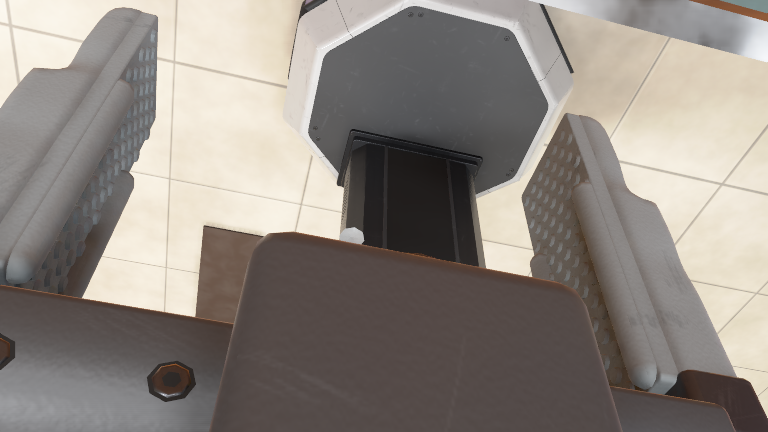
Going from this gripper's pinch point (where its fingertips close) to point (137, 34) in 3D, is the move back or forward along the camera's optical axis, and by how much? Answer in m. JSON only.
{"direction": "back", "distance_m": 0.025}

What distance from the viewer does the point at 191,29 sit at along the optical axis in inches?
50.73

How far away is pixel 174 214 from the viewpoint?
1623 mm

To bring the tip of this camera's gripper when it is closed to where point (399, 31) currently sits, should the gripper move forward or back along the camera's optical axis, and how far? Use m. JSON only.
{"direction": "forward", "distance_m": 0.863}

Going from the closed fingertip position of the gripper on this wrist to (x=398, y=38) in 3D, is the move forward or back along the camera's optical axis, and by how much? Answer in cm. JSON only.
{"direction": "forward", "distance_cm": 87.1}

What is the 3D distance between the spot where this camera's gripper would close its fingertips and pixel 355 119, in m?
0.986

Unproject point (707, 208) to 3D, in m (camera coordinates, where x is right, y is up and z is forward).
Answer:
(0.797, 0.018, 1.589)

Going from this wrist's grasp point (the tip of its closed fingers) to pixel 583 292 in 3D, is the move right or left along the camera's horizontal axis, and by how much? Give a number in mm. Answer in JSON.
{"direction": "right", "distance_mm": 45}

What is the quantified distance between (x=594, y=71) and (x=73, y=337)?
139.3 cm

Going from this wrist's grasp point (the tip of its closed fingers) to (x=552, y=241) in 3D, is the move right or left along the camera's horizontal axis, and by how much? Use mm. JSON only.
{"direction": "right", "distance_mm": 44}

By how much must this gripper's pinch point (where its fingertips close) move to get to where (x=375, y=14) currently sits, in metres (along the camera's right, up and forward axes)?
(-0.007, 0.289, 0.849)

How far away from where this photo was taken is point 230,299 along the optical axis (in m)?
1.827

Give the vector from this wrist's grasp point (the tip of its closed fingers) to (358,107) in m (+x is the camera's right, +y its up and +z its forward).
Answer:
(-0.038, 0.163, 0.958)

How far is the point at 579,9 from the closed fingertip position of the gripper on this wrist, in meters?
0.285

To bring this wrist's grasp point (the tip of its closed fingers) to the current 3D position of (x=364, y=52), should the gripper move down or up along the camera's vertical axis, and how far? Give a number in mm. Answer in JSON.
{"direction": "up", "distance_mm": 240}

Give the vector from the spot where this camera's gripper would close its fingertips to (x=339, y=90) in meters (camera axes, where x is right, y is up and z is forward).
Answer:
(-0.069, 0.188, 0.936)

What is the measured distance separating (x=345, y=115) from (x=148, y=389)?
42.44 inches

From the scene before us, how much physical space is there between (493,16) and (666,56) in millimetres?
512

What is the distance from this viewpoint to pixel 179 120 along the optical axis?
56.46 inches

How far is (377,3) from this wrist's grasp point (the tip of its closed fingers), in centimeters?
90.6
